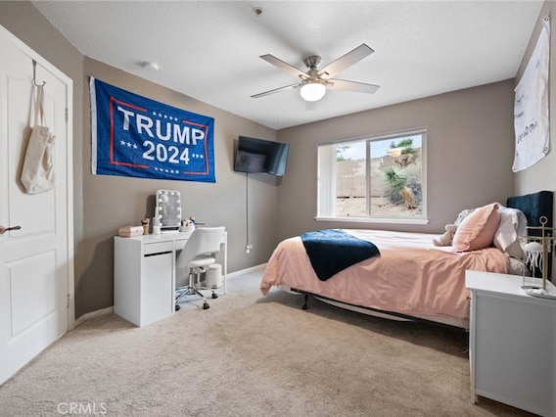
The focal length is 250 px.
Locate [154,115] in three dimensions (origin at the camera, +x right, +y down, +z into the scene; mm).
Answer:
(-1474, -1107, 2894)

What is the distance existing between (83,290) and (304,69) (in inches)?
124

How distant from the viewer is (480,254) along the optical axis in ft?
6.59

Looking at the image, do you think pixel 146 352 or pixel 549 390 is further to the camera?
pixel 146 352

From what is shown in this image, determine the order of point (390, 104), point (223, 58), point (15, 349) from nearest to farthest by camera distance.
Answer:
point (15, 349) < point (223, 58) < point (390, 104)

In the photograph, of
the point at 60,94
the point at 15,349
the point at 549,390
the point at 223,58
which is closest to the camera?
the point at 549,390

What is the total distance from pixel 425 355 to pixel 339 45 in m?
2.65

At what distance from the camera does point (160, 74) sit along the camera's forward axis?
2739 mm

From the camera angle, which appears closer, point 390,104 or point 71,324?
point 71,324

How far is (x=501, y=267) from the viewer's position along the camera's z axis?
1872 mm

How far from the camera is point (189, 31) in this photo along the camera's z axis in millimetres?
2057

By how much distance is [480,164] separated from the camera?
318 centimetres

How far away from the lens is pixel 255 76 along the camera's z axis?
2.82 m

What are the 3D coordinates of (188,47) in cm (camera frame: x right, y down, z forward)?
(-83, -148, 226)

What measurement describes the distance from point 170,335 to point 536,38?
3.79 metres

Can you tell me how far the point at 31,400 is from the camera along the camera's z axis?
4.42 feet

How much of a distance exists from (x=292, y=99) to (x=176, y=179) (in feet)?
6.24

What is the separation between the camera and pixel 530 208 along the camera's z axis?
199cm

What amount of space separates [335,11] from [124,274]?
2901mm

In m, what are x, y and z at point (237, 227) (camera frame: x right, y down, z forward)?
(-0.68, 0.31, 4.07)

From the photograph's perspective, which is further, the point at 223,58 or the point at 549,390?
the point at 223,58

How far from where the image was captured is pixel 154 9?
1812 mm

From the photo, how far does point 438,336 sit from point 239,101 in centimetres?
349
